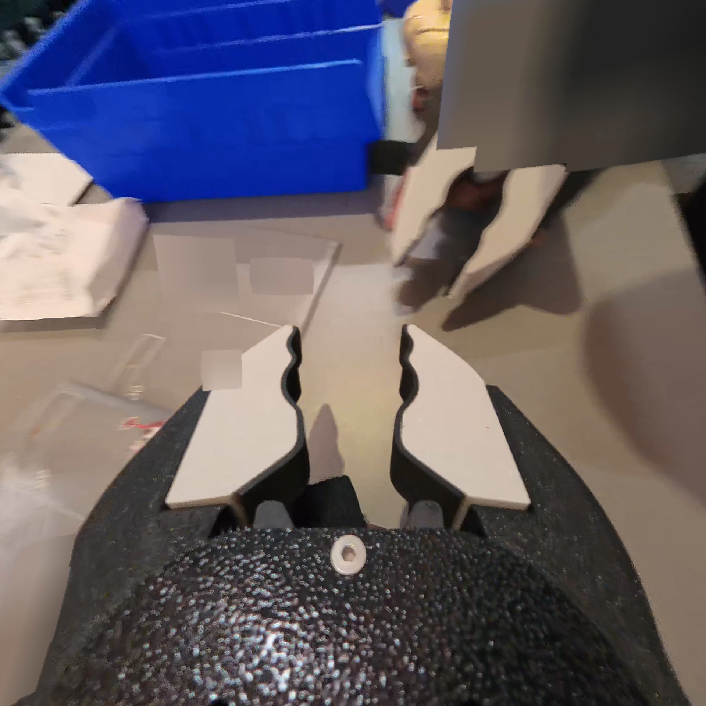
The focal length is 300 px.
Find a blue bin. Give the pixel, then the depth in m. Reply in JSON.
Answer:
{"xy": [214, 99], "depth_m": 0.214}

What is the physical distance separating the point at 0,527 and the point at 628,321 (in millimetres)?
411

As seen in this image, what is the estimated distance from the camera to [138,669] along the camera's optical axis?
0.04 meters

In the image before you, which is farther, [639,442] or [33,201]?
[33,201]

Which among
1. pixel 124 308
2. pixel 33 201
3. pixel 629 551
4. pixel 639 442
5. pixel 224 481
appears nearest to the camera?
pixel 224 481

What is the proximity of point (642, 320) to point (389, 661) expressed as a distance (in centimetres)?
26.6

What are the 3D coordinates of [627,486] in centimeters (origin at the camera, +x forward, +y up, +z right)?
(16.6, -7.5, 15.4)

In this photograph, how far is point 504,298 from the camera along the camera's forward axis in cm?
22.4

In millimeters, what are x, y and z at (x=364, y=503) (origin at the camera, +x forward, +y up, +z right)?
(176, -90, 7)

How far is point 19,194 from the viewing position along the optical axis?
0.33m

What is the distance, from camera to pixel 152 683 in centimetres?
3.7

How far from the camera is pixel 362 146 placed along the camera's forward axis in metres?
0.24

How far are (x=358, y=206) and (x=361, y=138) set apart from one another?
53 millimetres

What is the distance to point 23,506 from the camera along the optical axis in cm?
16.6

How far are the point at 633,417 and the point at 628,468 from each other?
0.03m

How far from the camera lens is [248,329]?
231mm

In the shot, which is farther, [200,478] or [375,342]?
[375,342]

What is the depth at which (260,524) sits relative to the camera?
5.6cm
